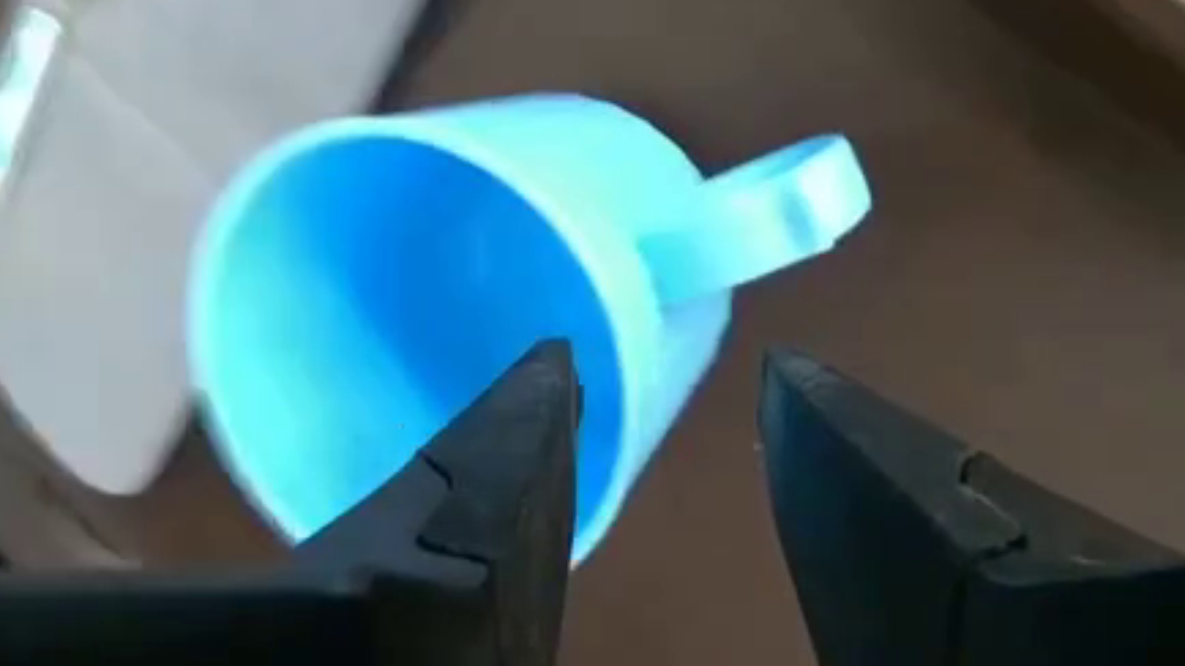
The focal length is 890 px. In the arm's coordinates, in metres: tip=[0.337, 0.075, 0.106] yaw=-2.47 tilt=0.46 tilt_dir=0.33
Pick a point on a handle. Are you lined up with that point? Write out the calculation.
Handle: pixel (782, 197)
Spot straight below the gripper: (755, 297)
Offset right in the image: about 0.003 m
Offset up in the image: about 0.017 m
Image right, in the arm's axes = (cos(yaw), sin(yaw)) = (cos(-2.47), sin(-2.47)) = (-0.783, -0.622)
Image up, in the arm's axes = (-sin(yaw), cos(yaw)) = (0.622, -0.783)
Move = offset right * image right + offset up * image up = 0.003 * (-0.783, -0.622) + 0.017 * (0.622, -0.783) = (0.008, -0.015) m
Goal = tip + move = (0.337, 0.075) + (0.008, -0.015) = (0.345, 0.060) m
Length of the move = sqrt(0.008^2 + (-0.015)^2) = 0.017 m
Lined up (within 0.02 m)? 0.017 < 0.02, so yes
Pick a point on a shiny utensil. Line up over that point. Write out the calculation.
Shiny utensil: pixel (6, 140)
Spot straight below the gripper: (755, 297)
Offset right in the image: about -0.263 m
Offset up in the image: about 0.006 m
Image right, in the arm's axes = (cos(yaw), sin(yaw)) = (cos(-2.47), sin(-2.47)) = (-0.783, -0.622)
Image up, in the arm's axes = (-sin(yaw), cos(yaw)) = (0.622, -0.783)
Move = offset right * image right + offset up * image up = -0.263 * (-0.783, -0.622) + 0.006 * (0.622, -0.783) = (0.210, 0.159) m
Goal = tip + move = (0.337, 0.075) + (0.210, 0.159) = (0.547, 0.234) m
Length of the move = sqrt(0.210^2 + 0.159^2) = 0.263 m
Already lined up (within 0.02 m)? 0.263 >= 0.02, so no
